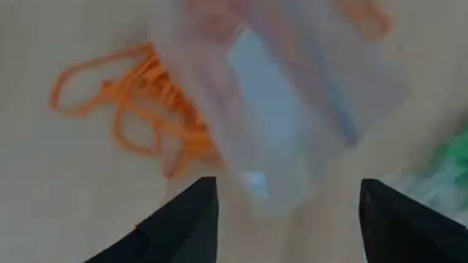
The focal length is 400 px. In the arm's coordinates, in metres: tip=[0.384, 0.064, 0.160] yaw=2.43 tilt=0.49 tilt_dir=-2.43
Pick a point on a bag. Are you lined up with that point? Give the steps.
Bag: at (258, 65)
Spot straight below the gripper: (248, 184)
Error right in the image ≈ 0.006 m
Error up in the image ≈ 0.080 m
Image right, in the arm's axes = (cos(yaw), sin(yaw)) = (cos(2.43), sin(2.43)) = (-0.757, 0.653)
Image up, in the arm's axes = (-sin(yaw), cos(yaw)) = (-0.653, -0.757)
Move = error right × image right + error up × image up = 0.006 × (-0.757, 0.653) + 0.080 × (-0.653, -0.757) = (-0.057, -0.057) m
Goal = tip + move = (0.384, 0.064) + (-0.057, -0.057) = (0.327, 0.007) m
Distance to move = √((-0.057)² + (-0.057)²) = 0.081 m
Lined up (within 0.02 m)? 0.081 ≥ 0.02, so no
